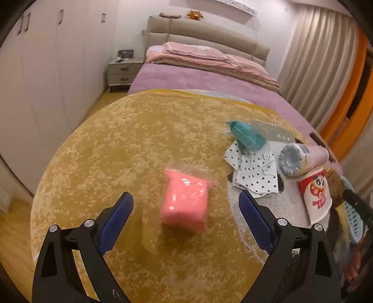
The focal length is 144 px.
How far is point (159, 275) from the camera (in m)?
0.09
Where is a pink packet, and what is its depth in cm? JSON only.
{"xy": [185, 202], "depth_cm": 11.7}
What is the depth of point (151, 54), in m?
1.15
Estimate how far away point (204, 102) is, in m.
0.27
